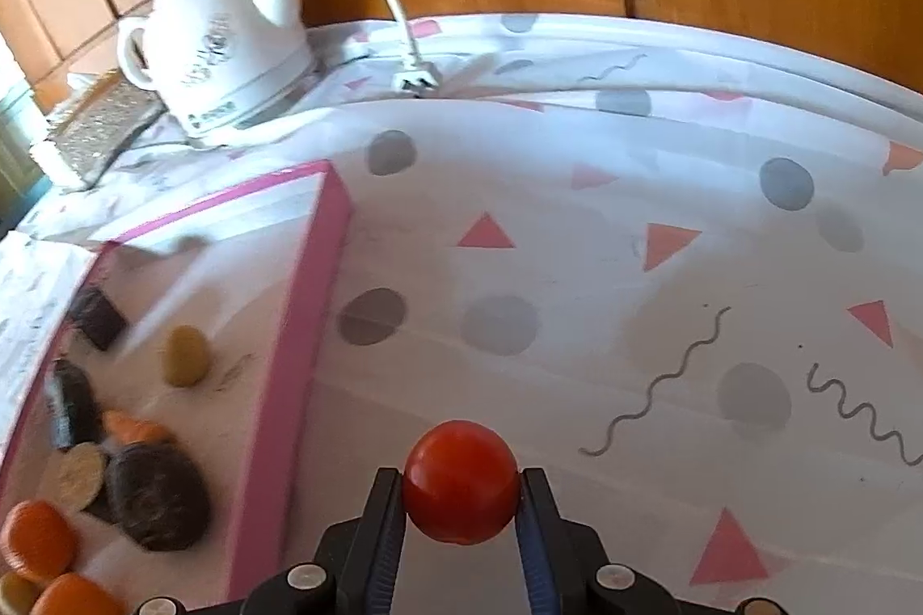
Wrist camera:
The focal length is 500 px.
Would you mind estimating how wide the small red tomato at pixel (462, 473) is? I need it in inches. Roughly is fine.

about 1 in

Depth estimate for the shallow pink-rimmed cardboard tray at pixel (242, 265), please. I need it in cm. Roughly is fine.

about 25 cm

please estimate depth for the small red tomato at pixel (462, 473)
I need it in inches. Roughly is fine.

about 4 in

